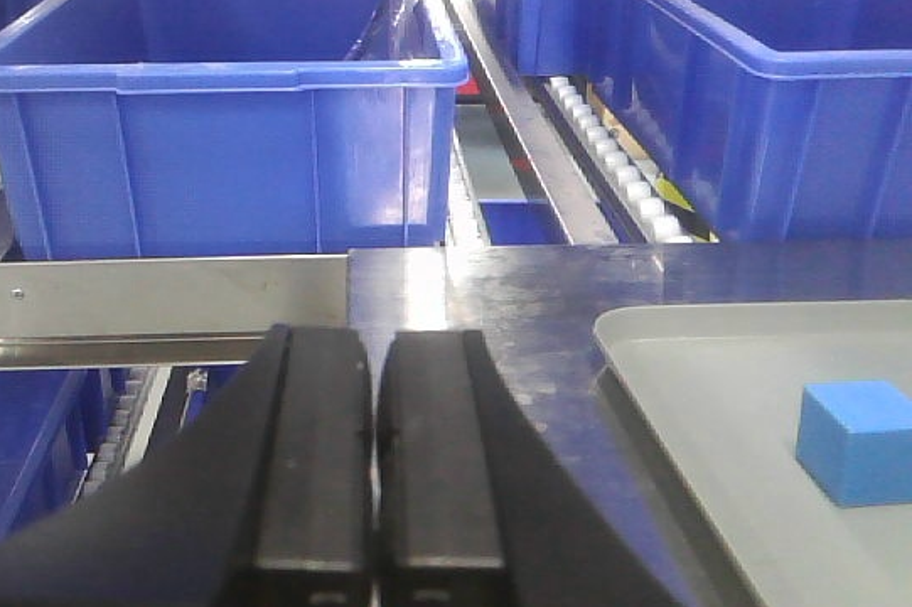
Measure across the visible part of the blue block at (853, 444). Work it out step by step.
Actual size ≈ 4.9 cm
Edge pixels: (853, 381), (853, 506)
Apparent size = 506 - 381 = 125 px
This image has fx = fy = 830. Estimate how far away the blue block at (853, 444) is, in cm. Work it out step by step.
Distance from the camera = focal length · actual size / apparent size = 830 · 4.9 / 125 = 32.5 cm
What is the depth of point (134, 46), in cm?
93.7
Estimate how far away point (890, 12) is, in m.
0.914
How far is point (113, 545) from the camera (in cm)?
6.7
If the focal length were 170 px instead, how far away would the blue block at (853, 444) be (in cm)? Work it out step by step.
Distance from the camera = focal length · actual size / apparent size = 170 · 4.9 / 125 = 6.7 cm
